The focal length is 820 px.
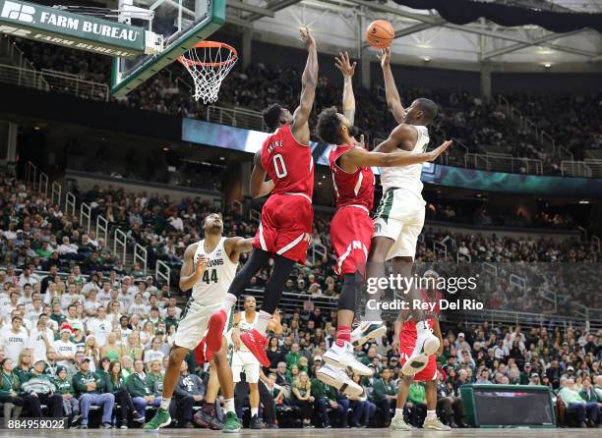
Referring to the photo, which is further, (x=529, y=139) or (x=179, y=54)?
(x=529, y=139)

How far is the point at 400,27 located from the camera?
1367 inches

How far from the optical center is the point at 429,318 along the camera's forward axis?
7508 mm

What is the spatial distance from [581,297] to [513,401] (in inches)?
358

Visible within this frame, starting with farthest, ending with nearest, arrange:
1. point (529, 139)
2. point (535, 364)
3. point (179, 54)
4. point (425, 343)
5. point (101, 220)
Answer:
point (529, 139), point (101, 220), point (535, 364), point (179, 54), point (425, 343)

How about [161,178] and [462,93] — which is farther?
[462,93]

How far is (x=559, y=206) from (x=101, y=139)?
19.9 m

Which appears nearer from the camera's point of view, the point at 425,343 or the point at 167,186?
the point at 425,343

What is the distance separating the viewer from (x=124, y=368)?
516 inches

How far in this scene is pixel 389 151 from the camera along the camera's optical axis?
23.3ft

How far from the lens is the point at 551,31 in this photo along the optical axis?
3228 centimetres

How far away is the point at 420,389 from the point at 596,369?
560 centimetres

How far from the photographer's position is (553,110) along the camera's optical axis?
36.5 meters

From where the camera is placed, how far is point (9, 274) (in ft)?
50.5

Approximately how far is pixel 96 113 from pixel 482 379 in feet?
45.5

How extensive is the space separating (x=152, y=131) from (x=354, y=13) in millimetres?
12993

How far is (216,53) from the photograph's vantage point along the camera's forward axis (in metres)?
14.7

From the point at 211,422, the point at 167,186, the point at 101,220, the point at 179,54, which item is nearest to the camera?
the point at 211,422

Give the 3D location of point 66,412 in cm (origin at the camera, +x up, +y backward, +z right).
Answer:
(-284, -1198, -343)

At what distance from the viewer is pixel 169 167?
28.7 metres

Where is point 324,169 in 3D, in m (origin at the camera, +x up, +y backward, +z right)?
(1.77, -29.14, 0.82)

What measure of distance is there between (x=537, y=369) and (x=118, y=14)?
13.0 meters

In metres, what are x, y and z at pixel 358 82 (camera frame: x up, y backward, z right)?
(5.87, -35.06, 2.46)
